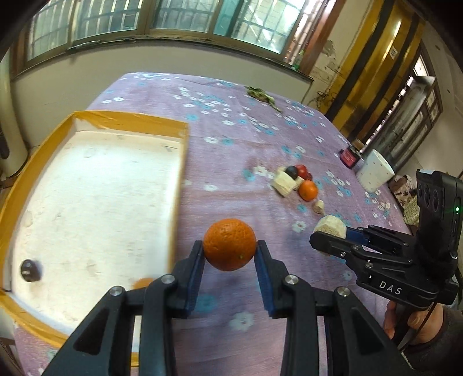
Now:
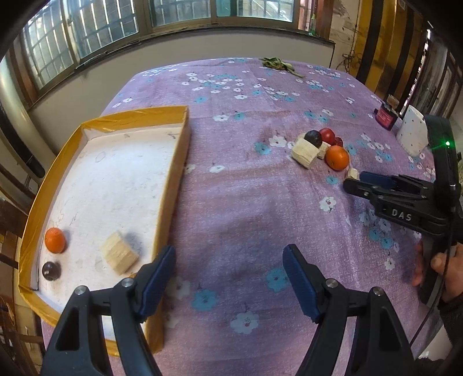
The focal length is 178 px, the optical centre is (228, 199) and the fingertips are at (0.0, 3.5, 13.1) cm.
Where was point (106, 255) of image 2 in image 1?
[99, 259]
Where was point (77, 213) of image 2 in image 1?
[63, 210]
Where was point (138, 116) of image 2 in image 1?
[135, 121]
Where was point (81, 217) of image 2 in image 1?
[67, 214]
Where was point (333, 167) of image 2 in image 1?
[305, 198]
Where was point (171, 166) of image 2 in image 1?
[178, 180]
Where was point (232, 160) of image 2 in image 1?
[223, 182]
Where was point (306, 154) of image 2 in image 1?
[286, 185]
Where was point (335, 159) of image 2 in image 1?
[307, 192]
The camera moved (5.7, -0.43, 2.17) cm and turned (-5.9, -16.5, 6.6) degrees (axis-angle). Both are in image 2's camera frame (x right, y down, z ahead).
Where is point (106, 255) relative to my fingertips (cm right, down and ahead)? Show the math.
Match in image 1: (99, 259)
Lens distortion: too large to triangulate
Depth ≈ 13.0 cm
Right of the camera ≈ -11.3 cm
Down from the camera ≈ 5.2 cm
From the fingertips = (right, down, depth) - fingertips = (-11.3, 5.2, 13.0) - (0.0, 3.5, 13.1) = (-11.3, 1.7, -0.1) cm
Would the fingertips close on that exact spot? no
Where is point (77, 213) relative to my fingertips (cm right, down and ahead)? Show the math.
Match in image 1: (63, 210)
Lens distortion: significant, but it mostly cancels in the depth
Corrected for the turn = (63, 210) rotated by (5.9, 16.5, -6.6) degrees = (141, 204)
Shift in x = 141 - 77 = 64 px
Pixels from centre = 141 - 228 = -87 px
Depth = (focal length × move right - pixels from centre × move ahead) / shift = (178 × 5.7 - (-87) × 2.17) / 64 = (1014.6 - (-188.79)) / 64 = 1203.39 / 64 = 18.8 cm
Right of the camera ≈ -21.8 cm
Down from the camera ≈ 2.1 cm
From the fingertips = (right, down, depth) - fingertips = (-21.8, 2.1, 18.8) - (0.0, 3.5, 13.1) = (-21.8, -1.4, 5.7) cm
Would the fingertips close on that exact spot? no
